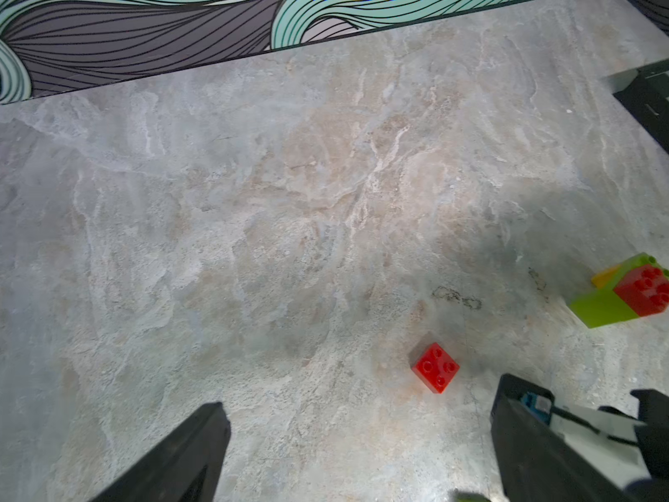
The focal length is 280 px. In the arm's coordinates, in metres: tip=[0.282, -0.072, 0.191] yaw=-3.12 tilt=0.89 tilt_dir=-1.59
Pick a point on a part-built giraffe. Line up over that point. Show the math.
Part-built giraffe: at (622, 291)
Going straight down, the gripper lands at: (348, 398)
Offset right in the picture ≈ 0.254 m
Offset up in the picture ≈ 0.085 m
Picture right, in the arm's axes = (cos(yaw), sin(yaw)) = (cos(-3.12), sin(-3.12)) = (-1.000, -0.022)
Picture up, in the arm's axes = (-sin(yaw), cos(yaw)) = (0.022, -1.000)
Move = offset right × picture right + offset up × picture up = 0.254 × (-1.000, -0.022) + 0.085 × (0.022, -1.000) = (-0.252, -0.091) m
New position = tip + move = (0.282, -0.072) + (-0.252, -0.091) = (0.030, -0.163) m
Distance to move = √((-0.252)² + (-0.091)²) = 0.268 m
Lined up before moving (within 0.02 m)? 0.268 ≥ 0.02, so no
